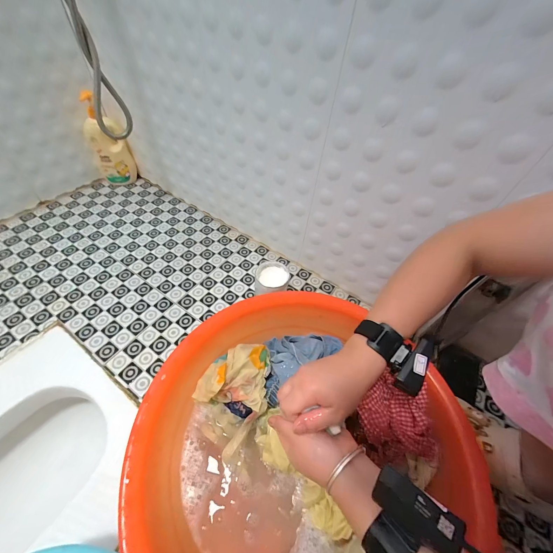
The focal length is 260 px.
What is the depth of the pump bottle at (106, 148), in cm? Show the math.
Endpoints: (84, 90), (125, 184)
Real size ≈ 31.4 cm
Size in the image = √((125 − 84)² + (184 − 90)²) = 103 px
Depth = focal length × real size ÷ size in the image = 260 × 31.4 ÷ 103 = 79.3 cm
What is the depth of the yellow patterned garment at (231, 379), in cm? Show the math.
Endpoints: (192, 394), (266, 394)
Real size ≈ 13.1 cm
Size in the image = 266 − 192 = 74 px
Depth = focal length × real size ÷ size in the image = 260 × 13.1 ÷ 74 = 46.0 cm
